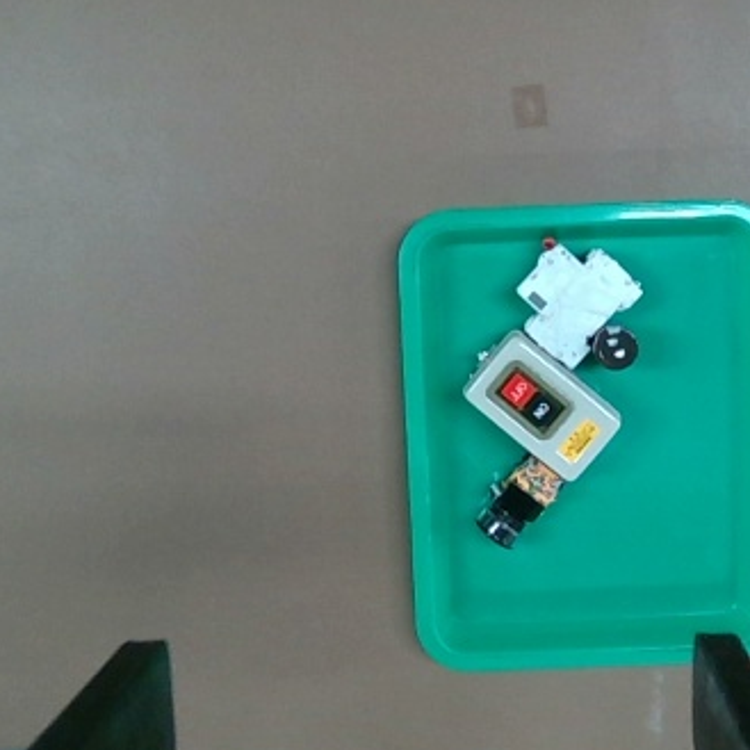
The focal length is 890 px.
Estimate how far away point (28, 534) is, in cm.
65.6
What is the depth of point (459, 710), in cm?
66.8
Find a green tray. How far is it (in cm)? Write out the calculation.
Pixel: (655, 550)
Edge pixels: (585, 207), (604, 664)
Apparent span = √((604 - 585)² + (664 - 207)²) = 457 px
True span ≈ 33.0 cm
Distance = focal length × true span / apparent span = 890 × 33.0 / 457 = 64.3 cm
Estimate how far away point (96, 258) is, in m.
0.64
